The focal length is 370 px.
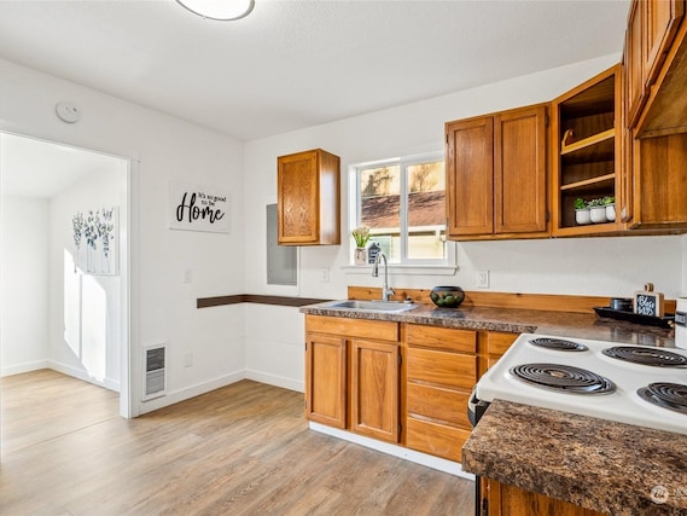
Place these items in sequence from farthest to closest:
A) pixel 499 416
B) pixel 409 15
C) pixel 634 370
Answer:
pixel 409 15
pixel 634 370
pixel 499 416

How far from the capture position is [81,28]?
205 centimetres

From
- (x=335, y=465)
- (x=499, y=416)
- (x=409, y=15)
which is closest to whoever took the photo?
(x=499, y=416)

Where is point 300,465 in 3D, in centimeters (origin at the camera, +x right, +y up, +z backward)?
(-27, -129, -230)

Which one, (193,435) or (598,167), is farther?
(193,435)

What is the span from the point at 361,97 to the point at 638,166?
78.5 inches

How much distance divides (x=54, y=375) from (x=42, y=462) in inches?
87.3

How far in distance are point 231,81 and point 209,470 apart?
2573 mm

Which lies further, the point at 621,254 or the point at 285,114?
the point at 285,114

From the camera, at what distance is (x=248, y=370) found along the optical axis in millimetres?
3961

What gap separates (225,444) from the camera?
2566 millimetres

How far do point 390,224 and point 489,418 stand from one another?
2.46m

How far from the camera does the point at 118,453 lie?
8.01 ft

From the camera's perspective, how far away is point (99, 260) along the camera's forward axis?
12.3ft

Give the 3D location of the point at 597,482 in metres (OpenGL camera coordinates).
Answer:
(0.40, -0.36, -0.57)

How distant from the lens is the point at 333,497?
78.4 inches

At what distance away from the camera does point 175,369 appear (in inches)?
131

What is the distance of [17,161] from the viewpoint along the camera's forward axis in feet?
11.6

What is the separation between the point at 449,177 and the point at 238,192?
92.4 inches

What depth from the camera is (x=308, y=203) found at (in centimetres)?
315

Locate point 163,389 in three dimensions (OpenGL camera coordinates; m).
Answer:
(-1.55, -1.13, -3.22)

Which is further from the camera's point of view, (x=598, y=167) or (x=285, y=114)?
(x=285, y=114)

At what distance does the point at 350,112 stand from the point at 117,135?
1.87 metres
